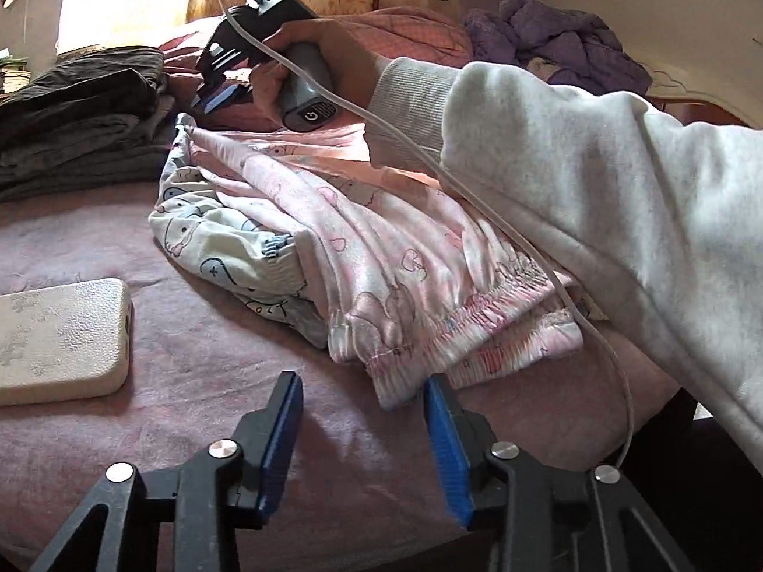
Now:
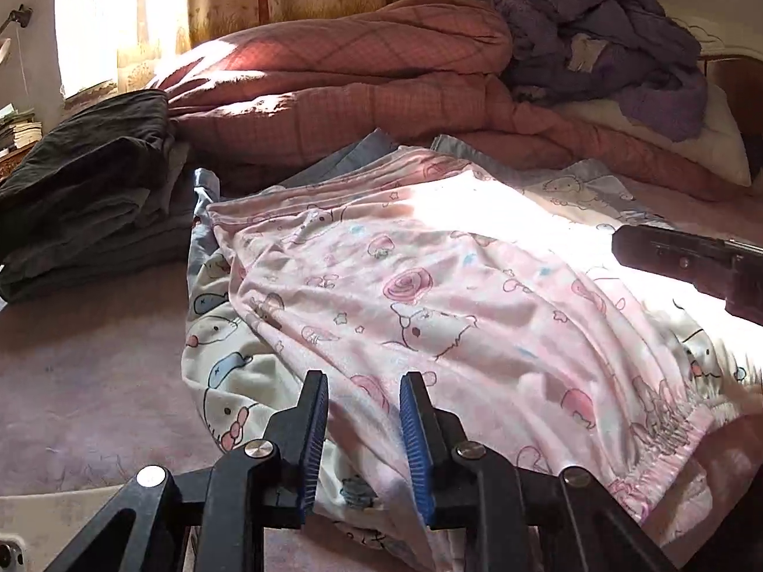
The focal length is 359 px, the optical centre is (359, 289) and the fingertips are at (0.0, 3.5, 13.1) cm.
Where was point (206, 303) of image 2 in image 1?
[173, 194]
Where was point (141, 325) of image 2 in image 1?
[112, 208]
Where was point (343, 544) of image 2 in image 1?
[252, 319]
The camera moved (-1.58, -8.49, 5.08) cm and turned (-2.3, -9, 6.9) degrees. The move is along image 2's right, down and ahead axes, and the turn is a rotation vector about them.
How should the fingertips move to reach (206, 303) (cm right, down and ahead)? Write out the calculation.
Match in image 1: (173, 194)
Lens distortion: too large to triangulate
Depth by eye ~ 23.8 cm
Right of the camera ~ -10.9 cm
Down from the camera ~ 1.0 cm
Offset = (right, down, depth) - fingertips = (-10.9, 1.0, 23.8) - (0.0, 3.5, 13.1) = (-10.9, -2.5, 10.7) cm
Is that point where the fingertips would close? no
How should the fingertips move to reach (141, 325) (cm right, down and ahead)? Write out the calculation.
Match in image 1: (112, 208)
Lens distortion: too large to triangulate
Depth by eye ~ 23.5 cm
Right of the camera ~ -16.6 cm
Down from the camera ~ 2.8 cm
Offset = (right, down, depth) - fingertips = (-16.6, 2.8, 23.5) - (0.0, 3.5, 13.1) = (-16.6, -0.7, 10.4) cm
Is that point where the fingertips would close? no
